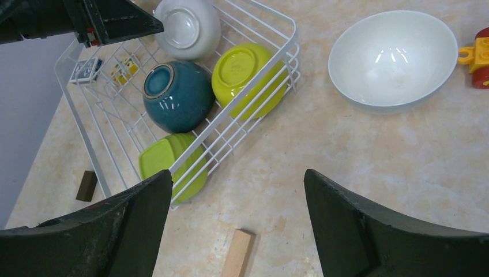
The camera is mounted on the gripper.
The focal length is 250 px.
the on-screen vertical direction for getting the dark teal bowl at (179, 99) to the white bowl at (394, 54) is up
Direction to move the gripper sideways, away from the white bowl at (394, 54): left.
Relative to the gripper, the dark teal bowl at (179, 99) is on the left.
